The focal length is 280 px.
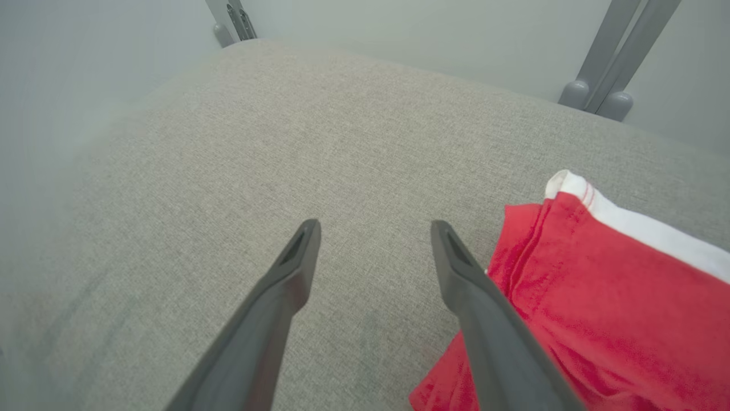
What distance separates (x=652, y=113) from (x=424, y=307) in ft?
1.832

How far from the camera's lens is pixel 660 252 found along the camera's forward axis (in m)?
0.122

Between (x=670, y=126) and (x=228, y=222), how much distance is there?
0.667 metres

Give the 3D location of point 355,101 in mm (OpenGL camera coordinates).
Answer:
(-10, 110, -302)

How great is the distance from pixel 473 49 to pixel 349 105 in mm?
396

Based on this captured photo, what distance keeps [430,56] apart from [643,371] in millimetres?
647

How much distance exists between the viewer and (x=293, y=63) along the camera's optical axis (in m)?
0.379

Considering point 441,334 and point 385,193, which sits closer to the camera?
point 441,334

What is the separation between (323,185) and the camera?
0.238 m

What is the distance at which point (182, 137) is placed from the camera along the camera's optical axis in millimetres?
314

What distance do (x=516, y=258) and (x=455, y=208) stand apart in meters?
0.084

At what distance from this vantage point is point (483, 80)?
0.581 m

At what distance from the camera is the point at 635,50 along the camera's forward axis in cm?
40.1

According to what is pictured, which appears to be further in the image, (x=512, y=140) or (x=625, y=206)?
(x=512, y=140)

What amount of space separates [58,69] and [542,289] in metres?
0.955

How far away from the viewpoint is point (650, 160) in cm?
21.9

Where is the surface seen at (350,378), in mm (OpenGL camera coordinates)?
(-8, -100, -159)

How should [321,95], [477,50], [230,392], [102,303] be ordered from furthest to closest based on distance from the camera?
[477,50] → [321,95] → [102,303] → [230,392]

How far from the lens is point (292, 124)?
0.958ft

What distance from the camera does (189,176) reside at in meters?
0.272

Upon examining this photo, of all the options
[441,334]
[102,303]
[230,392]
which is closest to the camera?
[230,392]

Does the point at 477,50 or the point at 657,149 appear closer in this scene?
the point at 657,149

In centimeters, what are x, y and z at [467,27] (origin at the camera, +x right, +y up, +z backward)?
(19.7, 33.6, -52.8)
